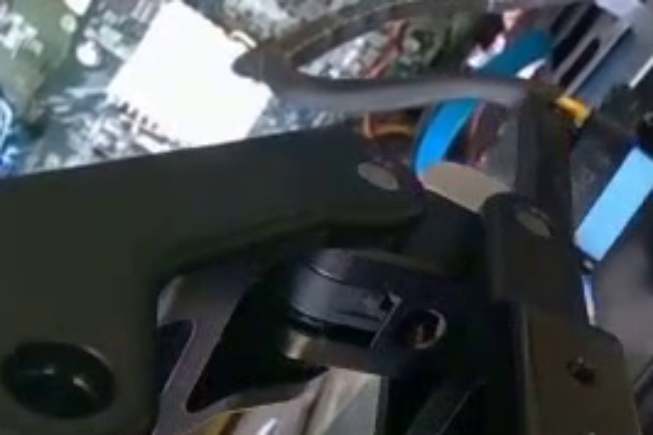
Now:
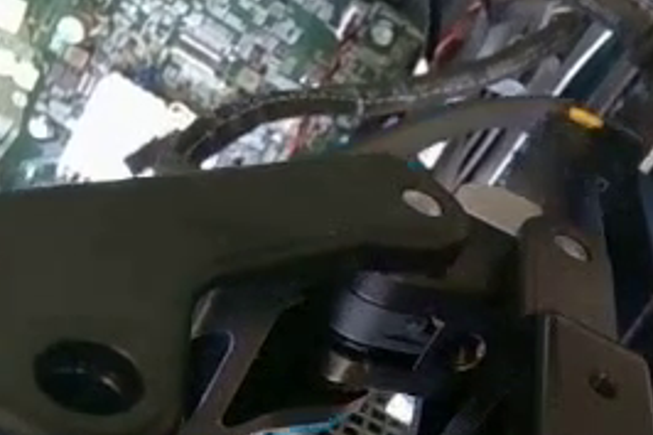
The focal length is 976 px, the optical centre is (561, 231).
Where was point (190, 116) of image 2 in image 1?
[249, 45]
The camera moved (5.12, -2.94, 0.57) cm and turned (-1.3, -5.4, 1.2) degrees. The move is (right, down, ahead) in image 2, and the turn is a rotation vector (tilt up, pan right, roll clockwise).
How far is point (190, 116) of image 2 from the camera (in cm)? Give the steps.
In image 1: (249, 45)
Lens distortion: small
With the camera's turn undone = (249, 45) rotated by (1.3, 5.4, -1.2) degrees = (343, 32)
Parallax in x = 343 - 190 = 153 px
Pixels from centre = 343 - 561 = -218 px
Depth = (focal length * move right - pixels from centre * move ahead) / parallax = (976 * 5.12 - (-218) * 0.57) / 153 = (4997.12 - (-124.26)) / 153 = 5121.38 / 153 = 33.5 cm
